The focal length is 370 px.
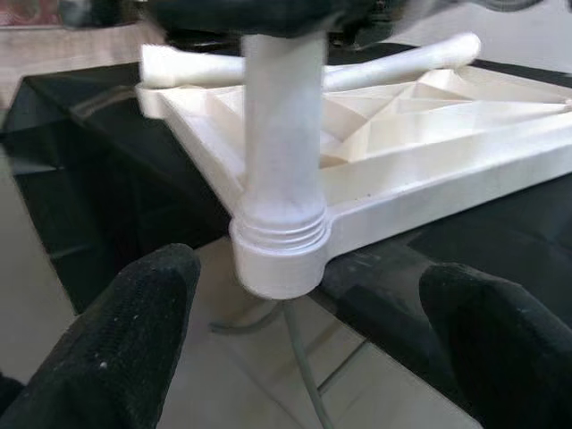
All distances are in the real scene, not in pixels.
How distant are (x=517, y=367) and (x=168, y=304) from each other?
70 millimetres

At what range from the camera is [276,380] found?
869 millimetres

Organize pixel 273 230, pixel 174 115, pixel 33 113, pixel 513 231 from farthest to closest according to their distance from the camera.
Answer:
1. pixel 33 113
2. pixel 174 115
3. pixel 513 231
4. pixel 273 230

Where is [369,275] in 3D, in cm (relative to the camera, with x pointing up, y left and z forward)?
(-4.1, -5.4, 23.8)

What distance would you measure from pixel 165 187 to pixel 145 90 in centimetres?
16.6

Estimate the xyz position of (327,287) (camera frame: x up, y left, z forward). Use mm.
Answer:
(-47, -26, 230)

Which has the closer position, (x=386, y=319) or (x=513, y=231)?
(x=386, y=319)

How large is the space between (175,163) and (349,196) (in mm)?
205

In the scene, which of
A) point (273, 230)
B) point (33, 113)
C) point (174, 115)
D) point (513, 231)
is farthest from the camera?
point (33, 113)

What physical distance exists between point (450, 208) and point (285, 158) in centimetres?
16.6

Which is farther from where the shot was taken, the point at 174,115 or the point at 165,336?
the point at 174,115

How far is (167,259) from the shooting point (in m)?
0.085

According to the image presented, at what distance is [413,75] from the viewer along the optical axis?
549 millimetres

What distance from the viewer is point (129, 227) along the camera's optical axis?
0.842 m

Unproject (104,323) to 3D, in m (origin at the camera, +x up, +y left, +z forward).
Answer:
(-0.019, 0.032, 0.064)

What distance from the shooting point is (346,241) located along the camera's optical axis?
0.815ft

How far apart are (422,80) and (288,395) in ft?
2.357

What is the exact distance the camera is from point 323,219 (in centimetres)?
21.8

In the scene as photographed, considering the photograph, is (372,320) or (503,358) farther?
(372,320)

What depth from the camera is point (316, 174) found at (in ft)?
0.674

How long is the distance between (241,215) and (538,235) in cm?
22.7

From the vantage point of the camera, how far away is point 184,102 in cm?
42.7

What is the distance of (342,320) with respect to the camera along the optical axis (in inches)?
9.01
